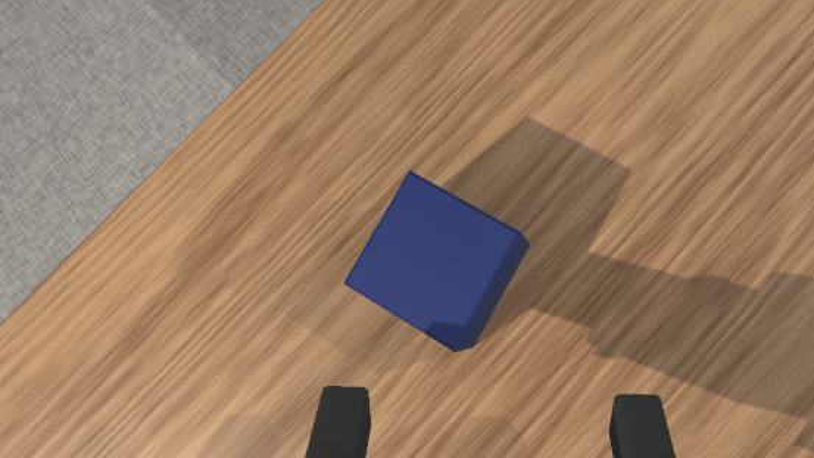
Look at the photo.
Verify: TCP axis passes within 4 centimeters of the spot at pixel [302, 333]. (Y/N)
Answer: N
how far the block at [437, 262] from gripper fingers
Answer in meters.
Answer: 0.035 meters
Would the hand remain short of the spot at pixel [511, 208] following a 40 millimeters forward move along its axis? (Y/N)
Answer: Y
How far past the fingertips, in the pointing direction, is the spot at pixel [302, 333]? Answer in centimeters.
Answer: 4.5 centimeters
